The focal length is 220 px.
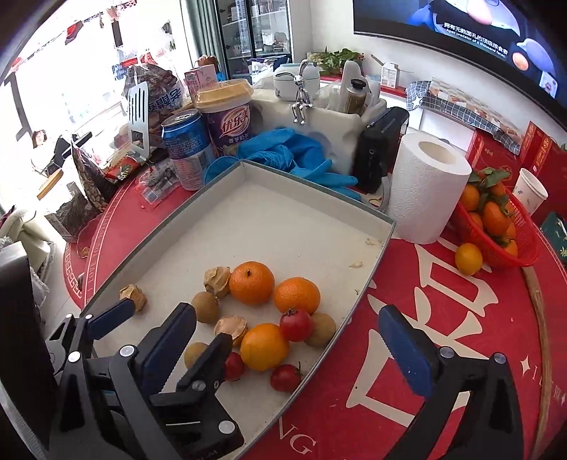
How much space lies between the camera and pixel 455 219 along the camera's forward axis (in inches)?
8.25

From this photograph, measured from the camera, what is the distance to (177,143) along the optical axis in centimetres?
23.3

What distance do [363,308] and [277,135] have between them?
0.741 feet

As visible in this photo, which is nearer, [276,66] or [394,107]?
[394,107]

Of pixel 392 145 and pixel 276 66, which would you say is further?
pixel 276 66

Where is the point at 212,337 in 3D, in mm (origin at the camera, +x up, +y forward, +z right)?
(-82, 169, -63)

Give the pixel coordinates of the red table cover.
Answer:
[411, 316]

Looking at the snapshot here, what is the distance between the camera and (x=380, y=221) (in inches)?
8.00

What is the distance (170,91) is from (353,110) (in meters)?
0.349

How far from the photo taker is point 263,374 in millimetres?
149

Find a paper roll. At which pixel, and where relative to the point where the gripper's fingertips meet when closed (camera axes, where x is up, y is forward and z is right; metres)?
[426,191], offset (0.083, 0.037, 0.128)

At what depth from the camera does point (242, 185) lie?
0.290 metres

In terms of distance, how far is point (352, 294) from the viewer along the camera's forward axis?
0.187 metres

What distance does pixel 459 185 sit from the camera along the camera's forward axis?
14.9 centimetres

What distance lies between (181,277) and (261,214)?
11.6cm

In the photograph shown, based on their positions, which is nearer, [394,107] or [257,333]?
[257,333]

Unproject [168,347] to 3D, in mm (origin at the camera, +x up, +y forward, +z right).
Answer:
(-45, 76, -50)

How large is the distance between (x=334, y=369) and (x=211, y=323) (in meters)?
0.112

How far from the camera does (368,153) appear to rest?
0.739 ft
